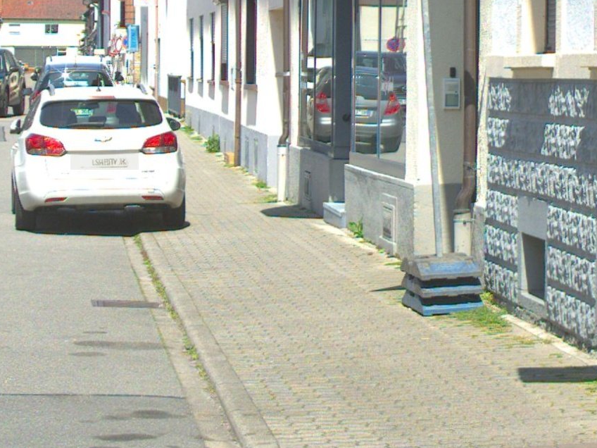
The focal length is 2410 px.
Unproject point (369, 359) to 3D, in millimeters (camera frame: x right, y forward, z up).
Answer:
(399, 13508, -753)

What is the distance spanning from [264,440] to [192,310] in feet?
20.1

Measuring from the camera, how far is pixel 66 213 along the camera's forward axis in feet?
83.1

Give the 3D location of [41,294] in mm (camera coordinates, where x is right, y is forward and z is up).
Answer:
(-1920, 18021, -529)

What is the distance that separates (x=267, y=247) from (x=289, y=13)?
1127cm

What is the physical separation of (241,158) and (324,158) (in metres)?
12.8

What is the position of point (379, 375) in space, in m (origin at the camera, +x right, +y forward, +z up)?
(0.43, 12.88, -0.80)

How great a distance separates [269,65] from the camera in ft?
119

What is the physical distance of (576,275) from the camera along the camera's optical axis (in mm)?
13626

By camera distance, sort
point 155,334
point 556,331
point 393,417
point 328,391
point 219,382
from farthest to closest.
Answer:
point 155,334 → point 556,331 → point 219,382 → point 328,391 → point 393,417

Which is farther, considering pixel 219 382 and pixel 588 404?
pixel 219 382

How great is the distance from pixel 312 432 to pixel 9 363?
10.4ft

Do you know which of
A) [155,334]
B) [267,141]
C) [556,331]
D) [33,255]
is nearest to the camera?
[556,331]

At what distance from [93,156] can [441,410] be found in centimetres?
1332

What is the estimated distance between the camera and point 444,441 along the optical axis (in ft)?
34.4

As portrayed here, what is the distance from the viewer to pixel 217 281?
19.0 meters

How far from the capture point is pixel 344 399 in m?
12.0

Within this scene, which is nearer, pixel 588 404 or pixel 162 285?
pixel 588 404

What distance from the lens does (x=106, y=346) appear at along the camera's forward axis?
14.5 meters

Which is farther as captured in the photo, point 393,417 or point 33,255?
point 33,255

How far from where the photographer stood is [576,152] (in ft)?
44.8

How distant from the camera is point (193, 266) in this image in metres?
20.7

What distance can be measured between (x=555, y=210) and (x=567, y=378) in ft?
7.18
